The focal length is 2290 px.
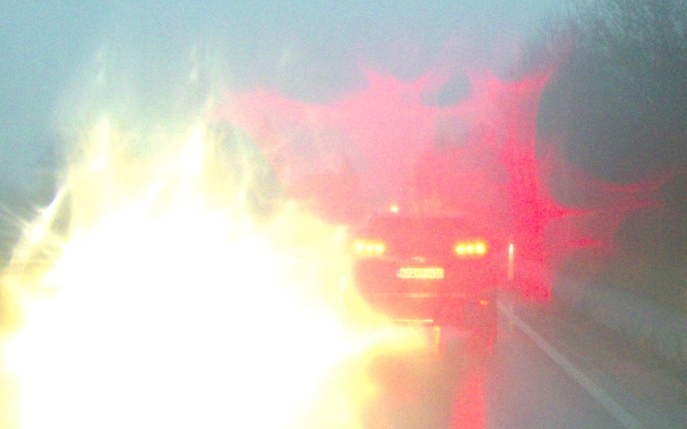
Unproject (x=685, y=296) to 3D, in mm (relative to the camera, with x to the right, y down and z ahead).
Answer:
(3016, 715, 20121)

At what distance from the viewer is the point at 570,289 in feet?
80.2

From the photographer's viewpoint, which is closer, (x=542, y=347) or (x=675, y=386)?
(x=675, y=386)

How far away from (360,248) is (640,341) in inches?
202

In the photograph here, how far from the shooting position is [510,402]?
79.8 feet

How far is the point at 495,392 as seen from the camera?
24.6 metres

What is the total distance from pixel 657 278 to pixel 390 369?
505 centimetres

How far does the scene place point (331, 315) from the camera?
2459cm

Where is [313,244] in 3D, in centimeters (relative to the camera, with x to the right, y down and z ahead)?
(-33, 32, 2458)

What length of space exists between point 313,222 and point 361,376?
1739 mm

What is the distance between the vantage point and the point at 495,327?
24506mm

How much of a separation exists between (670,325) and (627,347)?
48 centimetres

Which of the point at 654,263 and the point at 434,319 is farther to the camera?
the point at 434,319

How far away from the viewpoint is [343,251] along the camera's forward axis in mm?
24614

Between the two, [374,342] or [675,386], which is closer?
[675,386]

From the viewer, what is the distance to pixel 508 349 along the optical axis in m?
24.6

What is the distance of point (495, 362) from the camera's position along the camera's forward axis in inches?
962

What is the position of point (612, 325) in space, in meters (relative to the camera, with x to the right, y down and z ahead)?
(2.36, 0.96, 20.08)

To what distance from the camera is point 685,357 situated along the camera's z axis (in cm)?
1983

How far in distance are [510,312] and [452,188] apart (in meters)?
1.46

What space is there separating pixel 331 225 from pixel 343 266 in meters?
0.54
